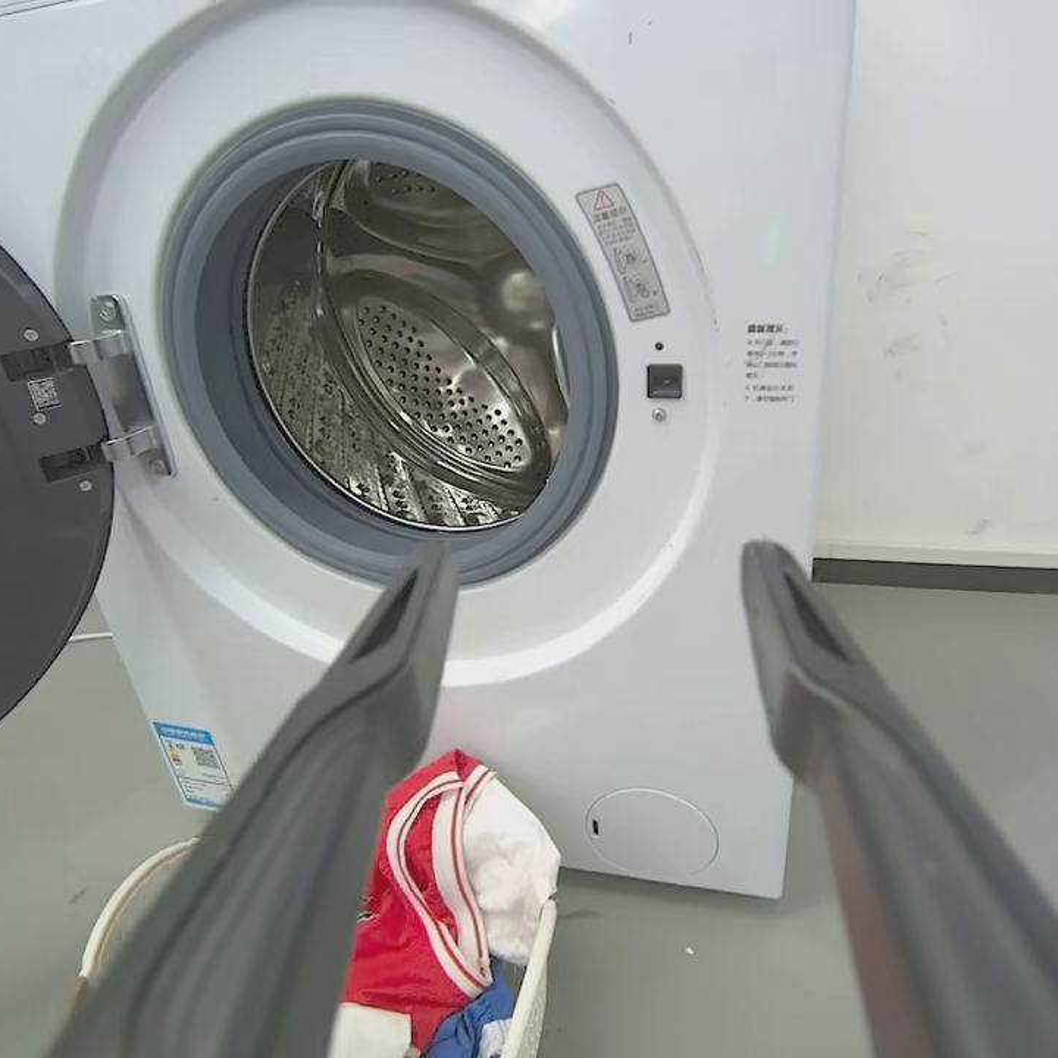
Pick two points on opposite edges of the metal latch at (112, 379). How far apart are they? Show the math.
Actual size: about 11.3 cm
Endpoints: (91, 310), (136, 457)
Size in the image = sqrt((136 - 91)^2 + (457 - 310)^2) = 154 px
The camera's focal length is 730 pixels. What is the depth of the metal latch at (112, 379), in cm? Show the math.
Distance from the camera = focal length * actual size / size in the image = 730 * 11.3 / 154 = 53.6 cm
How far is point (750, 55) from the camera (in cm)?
35.9
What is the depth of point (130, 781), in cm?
84.1
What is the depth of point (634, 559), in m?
0.52
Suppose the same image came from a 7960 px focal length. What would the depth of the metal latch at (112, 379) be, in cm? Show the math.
Distance from the camera = focal length * actual size / size in the image = 7960 * 11.3 / 154 = 584.1 cm
